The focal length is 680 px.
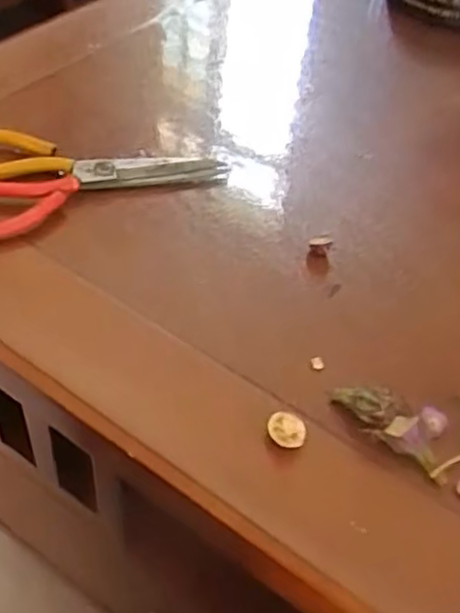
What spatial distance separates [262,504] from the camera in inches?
13.86

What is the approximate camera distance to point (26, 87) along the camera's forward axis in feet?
1.90

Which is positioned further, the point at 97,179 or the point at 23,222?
the point at 97,179

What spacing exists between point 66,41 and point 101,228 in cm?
27.0

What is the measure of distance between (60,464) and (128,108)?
29.5 centimetres

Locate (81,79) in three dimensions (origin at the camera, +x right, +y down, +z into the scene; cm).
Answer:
(-12.8, -19.6, 59.1)

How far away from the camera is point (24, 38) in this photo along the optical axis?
637 millimetres

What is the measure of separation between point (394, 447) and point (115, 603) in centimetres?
32.4

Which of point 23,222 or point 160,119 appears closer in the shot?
point 23,222

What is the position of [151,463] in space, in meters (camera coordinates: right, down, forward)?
(-0.041, 0.082, 0.354)

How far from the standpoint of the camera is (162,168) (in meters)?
0.50

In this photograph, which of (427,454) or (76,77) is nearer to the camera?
(427,454)

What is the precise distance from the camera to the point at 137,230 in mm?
471

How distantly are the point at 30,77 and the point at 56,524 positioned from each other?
391 mm

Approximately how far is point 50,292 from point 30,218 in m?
0.08

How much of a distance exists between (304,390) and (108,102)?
0.32 metres

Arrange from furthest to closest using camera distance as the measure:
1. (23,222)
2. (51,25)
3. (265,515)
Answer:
(51,25) > (23,222) > (265,515)

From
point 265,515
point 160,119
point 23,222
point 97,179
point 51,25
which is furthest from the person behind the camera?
point 51,25

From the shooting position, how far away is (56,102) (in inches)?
22.34

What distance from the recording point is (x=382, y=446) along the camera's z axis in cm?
37.9

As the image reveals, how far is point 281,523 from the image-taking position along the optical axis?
1.146 feet

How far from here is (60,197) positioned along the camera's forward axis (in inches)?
18.51

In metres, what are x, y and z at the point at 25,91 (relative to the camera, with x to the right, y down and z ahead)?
(-0.172, -0.181, 0.573)
